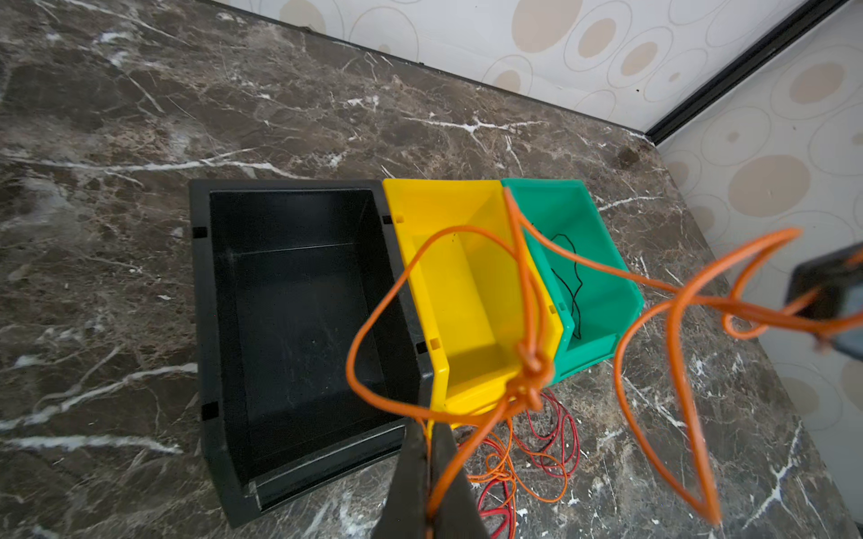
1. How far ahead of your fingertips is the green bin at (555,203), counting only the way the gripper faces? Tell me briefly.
Around 0.277 m forward.
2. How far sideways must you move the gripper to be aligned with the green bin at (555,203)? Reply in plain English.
0.150 m to the right to line up with the green bin at (555,203).
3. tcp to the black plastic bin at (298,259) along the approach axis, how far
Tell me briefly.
About 0.177 m.
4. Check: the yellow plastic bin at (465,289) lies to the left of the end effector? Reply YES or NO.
NO
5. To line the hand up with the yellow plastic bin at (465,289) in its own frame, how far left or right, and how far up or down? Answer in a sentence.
The sideways and vertical offset from the gripper's axis to the yellow plastic bin at (465,289) is 0.043 m to the right and 0.071 m down.
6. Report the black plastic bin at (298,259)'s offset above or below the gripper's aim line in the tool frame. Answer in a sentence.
For the arm to point straight at the black plastic bin at (298,259), its up/down shift in the tool frame is 0.022 m down.
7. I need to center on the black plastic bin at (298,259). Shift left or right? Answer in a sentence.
For the black plastic bin at (298,259), it's left.
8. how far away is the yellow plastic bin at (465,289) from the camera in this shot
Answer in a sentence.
It's roughly 0.316 m from the lens.
